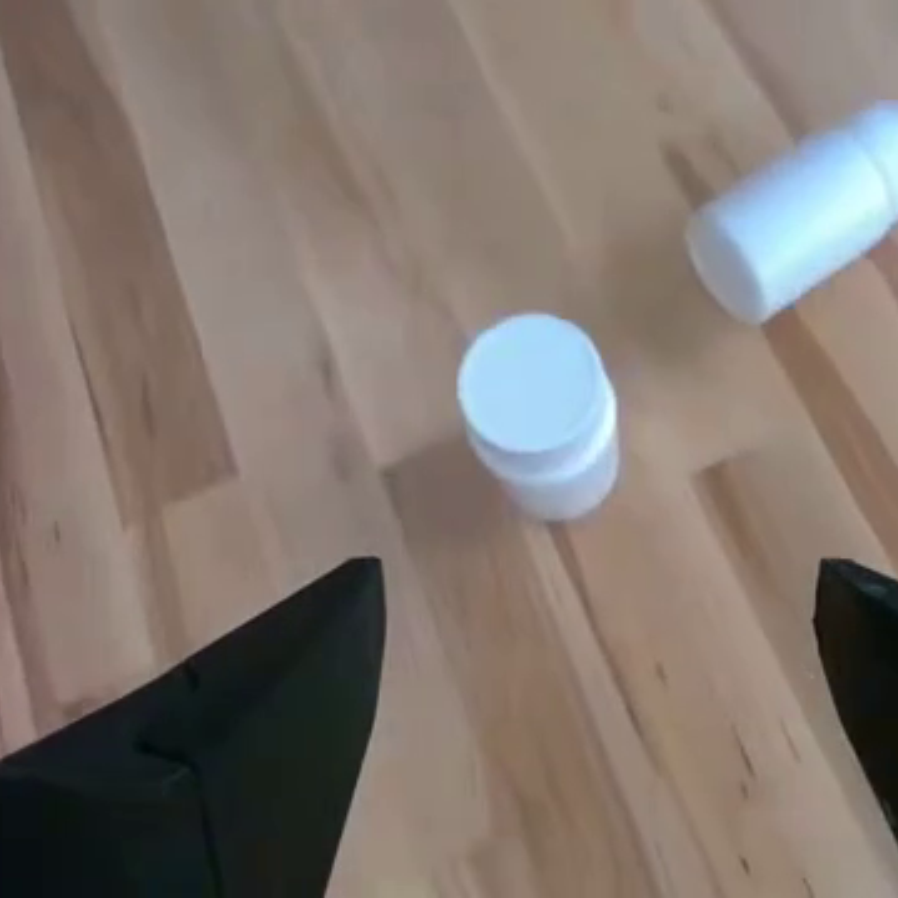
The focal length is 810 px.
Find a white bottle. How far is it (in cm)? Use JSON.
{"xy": [811, 210], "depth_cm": 23.4}
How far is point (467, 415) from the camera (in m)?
0.19
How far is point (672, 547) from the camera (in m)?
0.25
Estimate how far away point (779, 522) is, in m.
0.25
